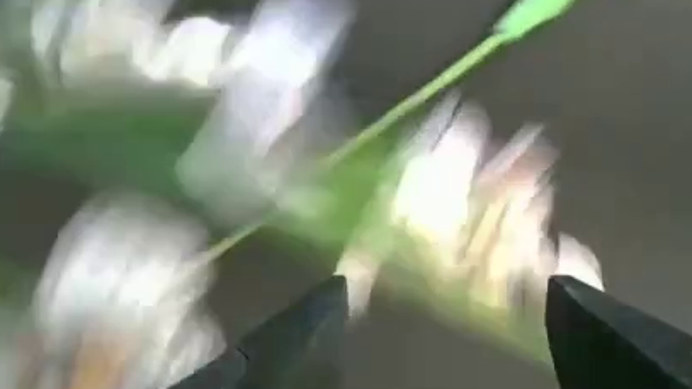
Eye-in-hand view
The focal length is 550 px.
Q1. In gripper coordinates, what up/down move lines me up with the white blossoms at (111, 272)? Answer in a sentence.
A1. The TCP, moving up or down in the gripper's frame to center on the white blossoms at (111, 272), needs to go 4.7 cm down.

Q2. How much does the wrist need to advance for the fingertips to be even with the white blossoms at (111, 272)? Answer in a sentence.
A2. For the fingertips to be even with the white blossoms at (111, 272), the arm must advance 10.1 cm.

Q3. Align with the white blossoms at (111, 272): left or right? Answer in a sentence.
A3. To center on the white blossoms at (111, 272), the arm must translate left.

